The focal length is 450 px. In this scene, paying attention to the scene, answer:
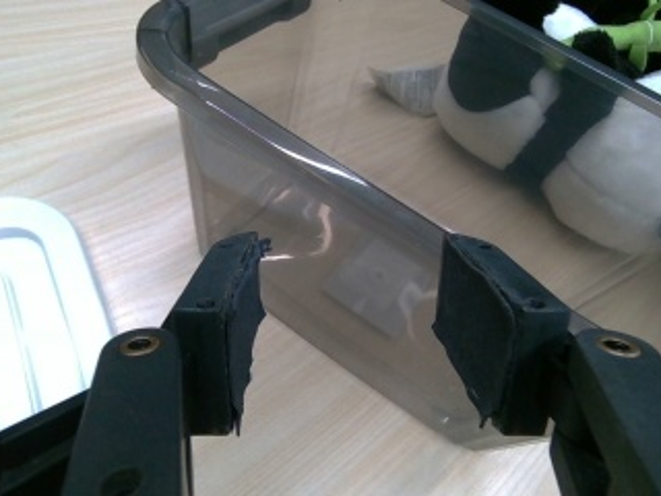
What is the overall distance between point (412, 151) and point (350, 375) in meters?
0.19

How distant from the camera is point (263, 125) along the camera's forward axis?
0.13m

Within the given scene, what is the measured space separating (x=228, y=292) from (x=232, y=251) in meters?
0.02

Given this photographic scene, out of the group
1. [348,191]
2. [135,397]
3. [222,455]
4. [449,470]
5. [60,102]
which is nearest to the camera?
[135,397]

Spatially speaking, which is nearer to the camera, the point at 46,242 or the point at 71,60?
the point at 46,242

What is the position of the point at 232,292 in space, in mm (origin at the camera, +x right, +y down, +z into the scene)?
(-18, 8, 83)

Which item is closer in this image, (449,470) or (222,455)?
(222,455)

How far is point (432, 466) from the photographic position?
219 millimetres

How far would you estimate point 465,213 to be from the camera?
328mm

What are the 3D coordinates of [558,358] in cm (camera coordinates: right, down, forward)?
(3.7, 1.8, 7.5)

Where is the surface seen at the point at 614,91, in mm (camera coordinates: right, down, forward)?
(156, -86, 251)

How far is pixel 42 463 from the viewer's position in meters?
0.06

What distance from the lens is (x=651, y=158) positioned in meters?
0.25

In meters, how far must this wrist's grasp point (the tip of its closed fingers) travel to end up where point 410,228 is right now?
0.02

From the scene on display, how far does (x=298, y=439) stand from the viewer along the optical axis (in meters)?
0.21

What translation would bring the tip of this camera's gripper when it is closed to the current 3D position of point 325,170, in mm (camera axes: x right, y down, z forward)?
(-7, -29, 12)

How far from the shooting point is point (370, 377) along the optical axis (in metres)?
0.23

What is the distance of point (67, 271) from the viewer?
21.9 cm

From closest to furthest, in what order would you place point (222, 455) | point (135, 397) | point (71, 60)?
1. point (135, 397)
2. point (222, 455)
3. point (71, 60)

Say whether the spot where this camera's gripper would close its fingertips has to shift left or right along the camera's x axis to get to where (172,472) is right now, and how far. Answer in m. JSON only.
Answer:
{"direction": "left", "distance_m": 0.023}

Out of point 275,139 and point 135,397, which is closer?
point 135,397

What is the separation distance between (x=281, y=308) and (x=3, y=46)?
0.29 m

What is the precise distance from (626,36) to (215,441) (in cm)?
35.1

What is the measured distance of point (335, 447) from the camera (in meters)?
0.21

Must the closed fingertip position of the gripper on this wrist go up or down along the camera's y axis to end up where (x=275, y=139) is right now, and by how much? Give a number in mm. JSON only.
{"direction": "up", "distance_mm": 39}

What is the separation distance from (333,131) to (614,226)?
19.9cm

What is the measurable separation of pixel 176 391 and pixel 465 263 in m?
0.06
